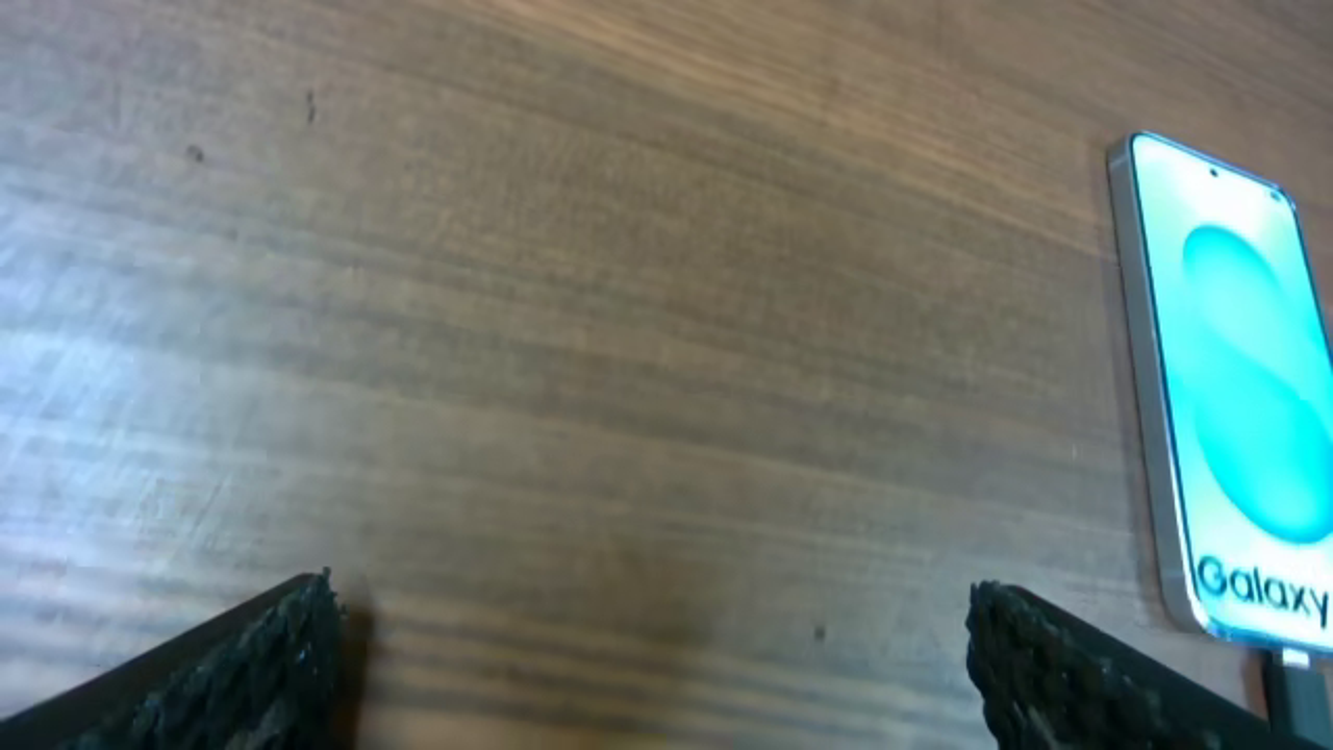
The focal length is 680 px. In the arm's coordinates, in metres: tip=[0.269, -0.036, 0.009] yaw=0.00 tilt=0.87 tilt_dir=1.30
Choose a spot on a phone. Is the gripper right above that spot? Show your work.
Phone: at (1229, 396)
Spot straight below the gripper: (619, 620)
Error right in the picture ≈ 0.165 m
Error up in the picture ≈ 0.059 m
Picture right, in the arm's axes = (cos(yaw), sin(yaw)) = (cos(0.00), sin(0.00)) = (1.000, 0.000)
Picture up, in the arm's axes = (-sin(yaw), cos(yaw)) = (0.000, 1.000)
Move = error right × picture right + error up × picture up = 0.165 × (1.000, 0.000) + 0.059 × (0.000, 1.000) = (0.165, 0.059) m
Target = tip + move = (0.269, -0.036) + (0.165, 0.059) = (0.434, 0.023) m
Distance to move = √(0.165² + 0.059²) = 0.175 m
Lined up (within 0.02 m)? 0.175 ≥ 0.02, so no
